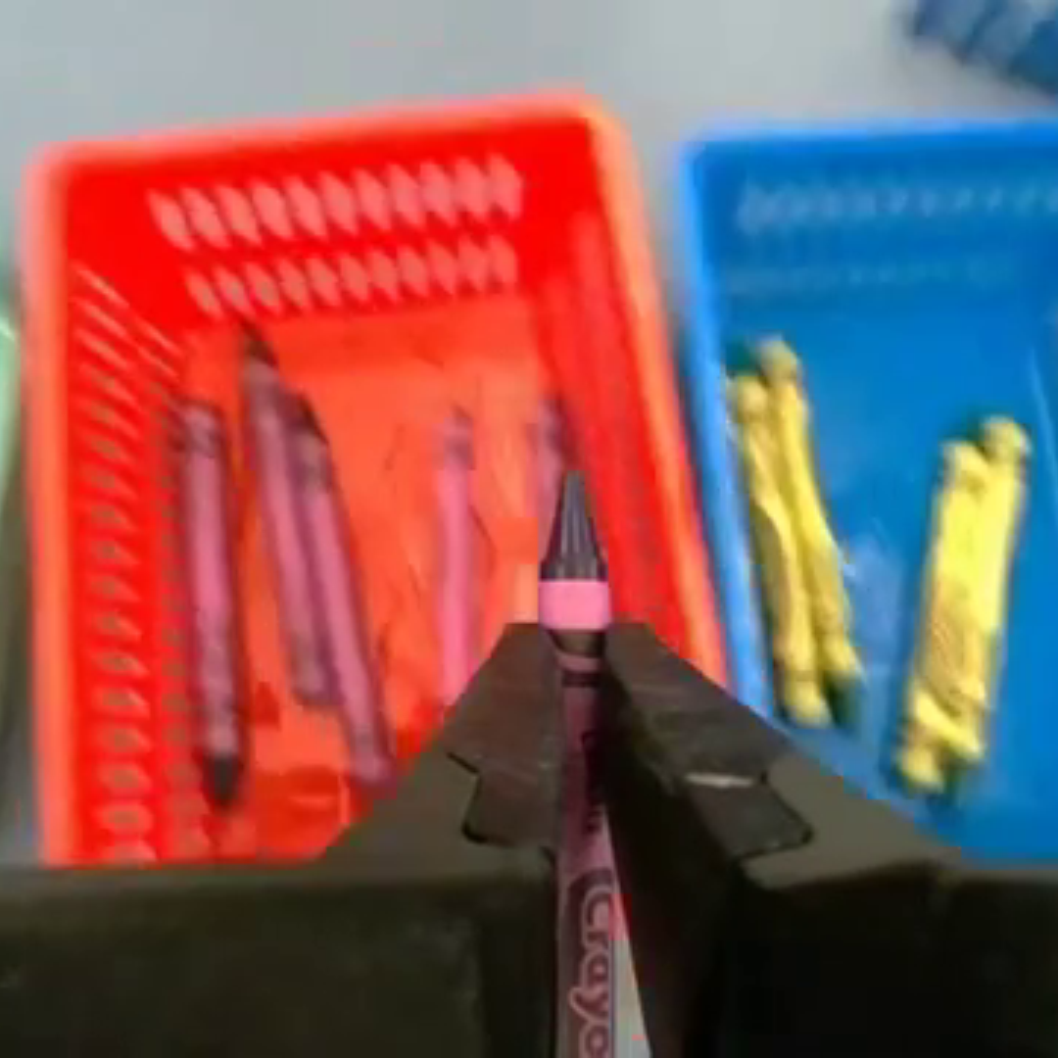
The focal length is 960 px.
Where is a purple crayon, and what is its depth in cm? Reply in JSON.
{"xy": [265, 395], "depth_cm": 21.9}
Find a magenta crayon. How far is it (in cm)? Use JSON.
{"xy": [580, 615], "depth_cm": 10.1}
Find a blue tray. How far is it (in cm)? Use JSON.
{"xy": [997, 268], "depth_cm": 22.6}
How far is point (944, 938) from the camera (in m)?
0.038
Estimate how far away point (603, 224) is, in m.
0.186
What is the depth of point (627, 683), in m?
0.090
